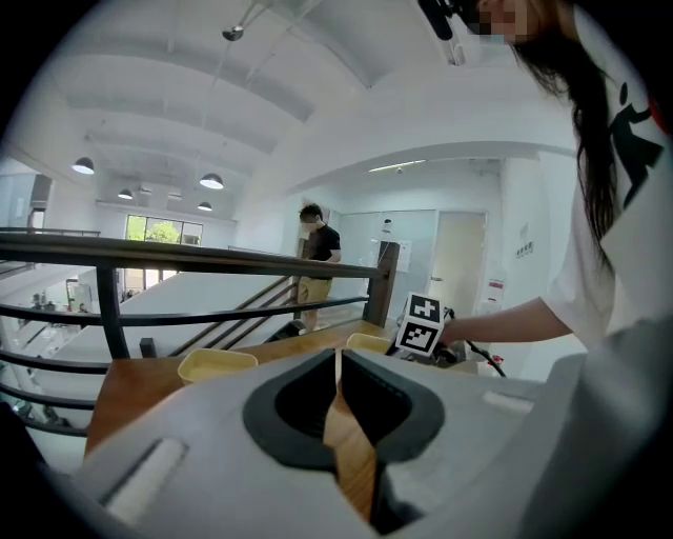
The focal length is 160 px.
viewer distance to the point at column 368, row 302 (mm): 1194
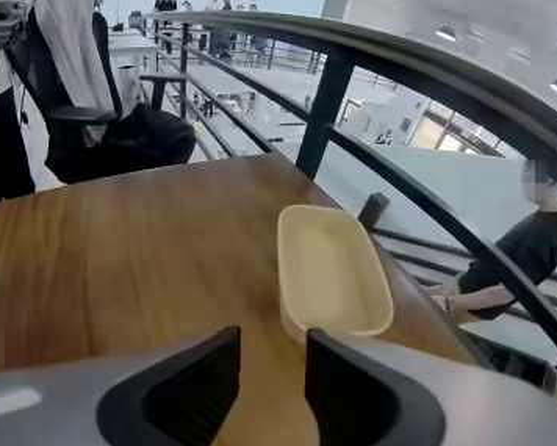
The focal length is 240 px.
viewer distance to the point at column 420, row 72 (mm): 303
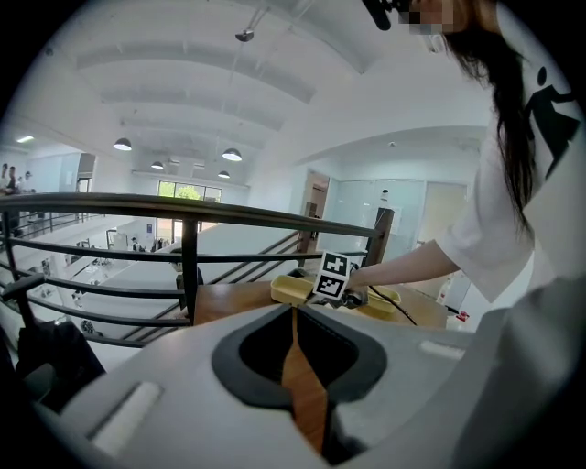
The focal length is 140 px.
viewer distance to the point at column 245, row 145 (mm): 3958
